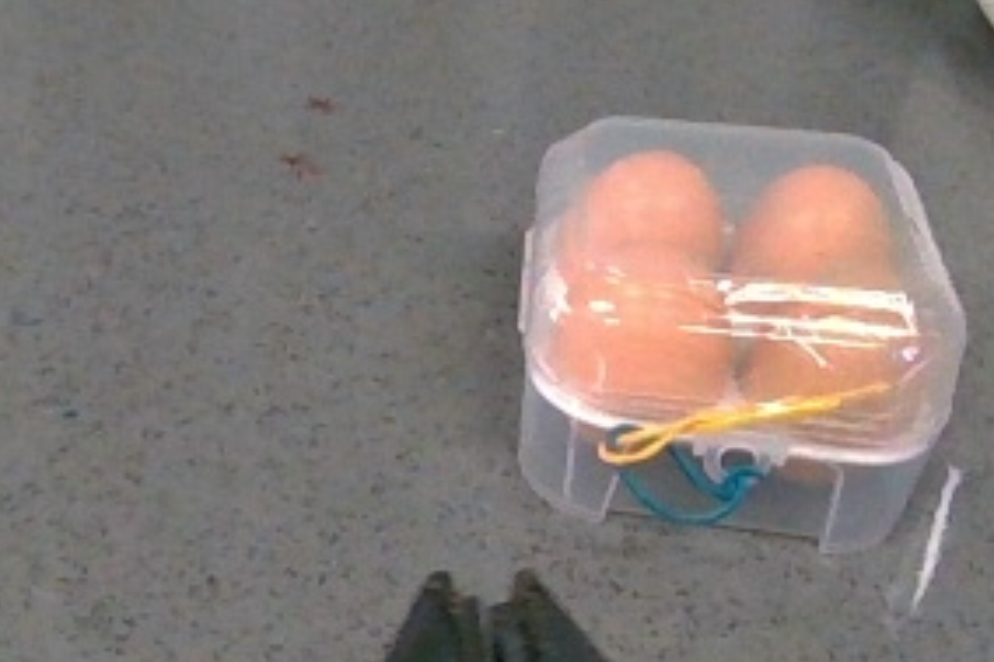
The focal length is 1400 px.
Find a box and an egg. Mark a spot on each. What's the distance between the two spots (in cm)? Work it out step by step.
Box: pixel (740, 309), depth ~ 31.9 cm
Egg: pixel (817, 229), depth ~ 34.1 cm
Difference across the image ~ 3.2 cm
Depth difference = 34.1 - 31.9 = 2.2 cm
Straight-line distance = sqrt(difference across the image**2 + depth difference**2) = sqrt(3.2**2 + 2.2**2) = 3.9 cm
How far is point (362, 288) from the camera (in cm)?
42.1
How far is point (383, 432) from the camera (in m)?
0.36
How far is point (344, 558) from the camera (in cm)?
32.6
